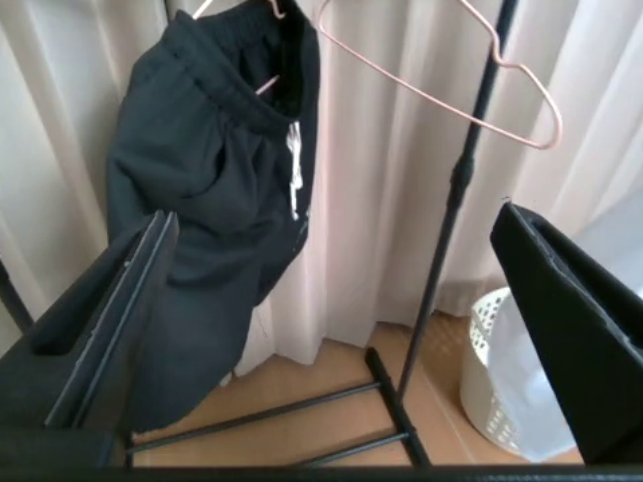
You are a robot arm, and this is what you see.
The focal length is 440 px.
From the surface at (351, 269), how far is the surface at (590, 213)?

77.6 cm

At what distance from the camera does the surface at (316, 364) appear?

140.9 cm

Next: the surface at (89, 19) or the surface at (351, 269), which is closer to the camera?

the surface at (89, 19)

